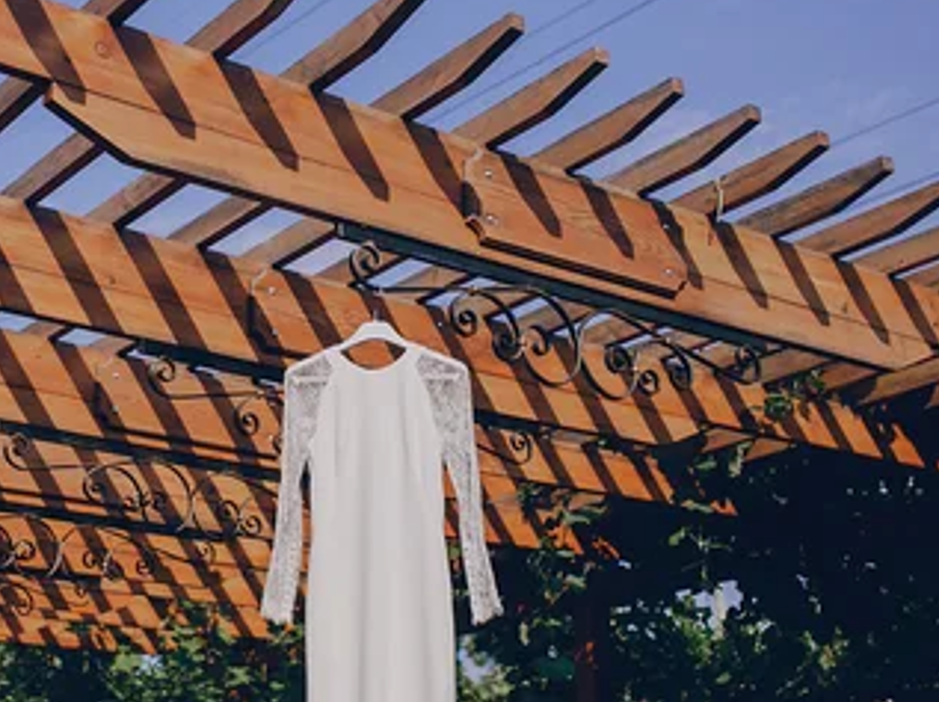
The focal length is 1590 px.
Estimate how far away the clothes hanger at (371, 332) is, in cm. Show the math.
Edge pixels: (339, 345), (410, 344)
Real span ~ 16.8 cm
Apparent span = sqrt((410 - 339)**2 + (345 - 344)**2) = 71 px
Depth = focal length * real span / apparent span = 1590 * 16.8 / 71 = 376.2 cm
